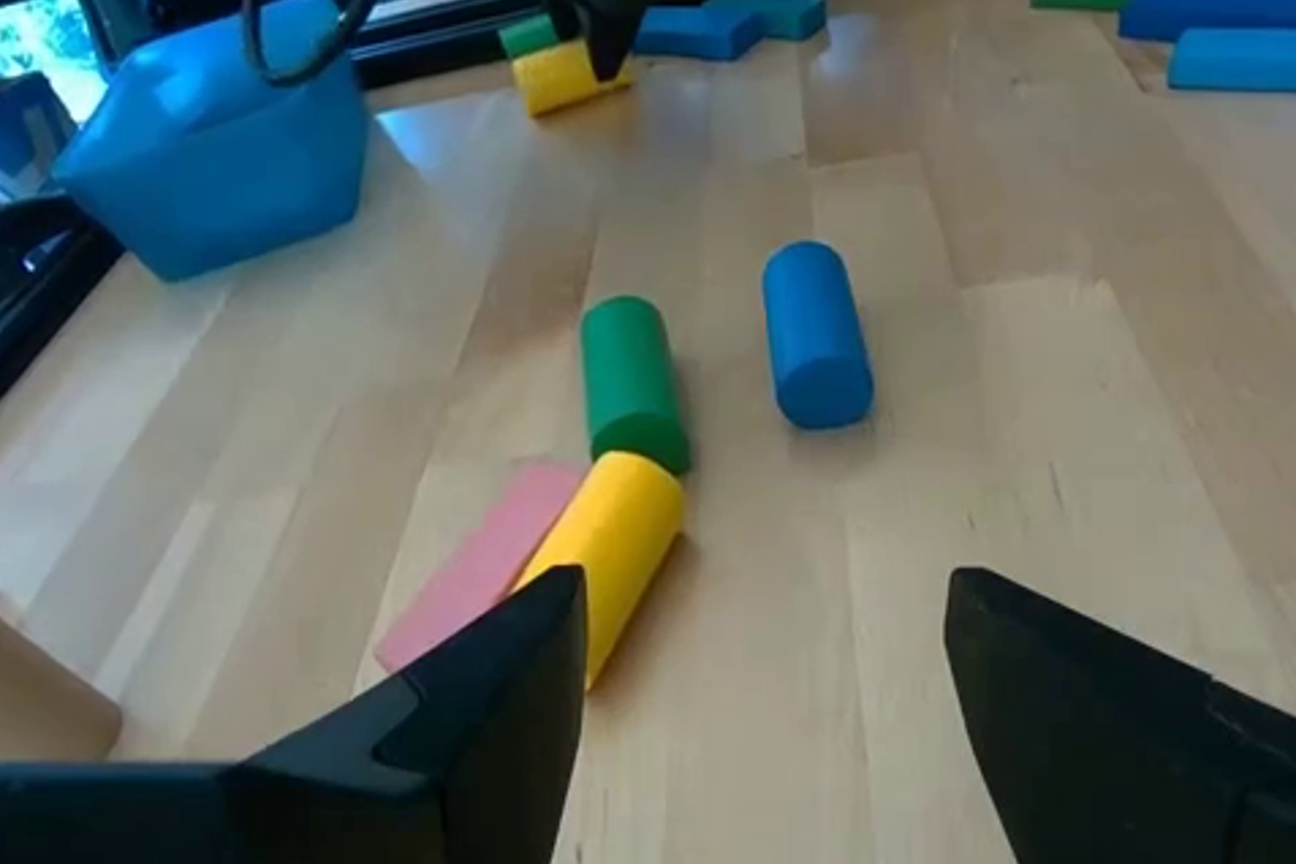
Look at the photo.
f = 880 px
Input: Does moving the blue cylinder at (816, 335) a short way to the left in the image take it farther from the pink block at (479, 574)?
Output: no
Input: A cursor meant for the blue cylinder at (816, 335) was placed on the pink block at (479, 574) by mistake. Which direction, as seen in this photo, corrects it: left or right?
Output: right
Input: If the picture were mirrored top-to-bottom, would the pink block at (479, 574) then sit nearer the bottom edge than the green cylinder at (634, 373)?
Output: no
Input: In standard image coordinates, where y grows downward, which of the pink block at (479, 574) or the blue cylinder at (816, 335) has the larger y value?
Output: the pink block
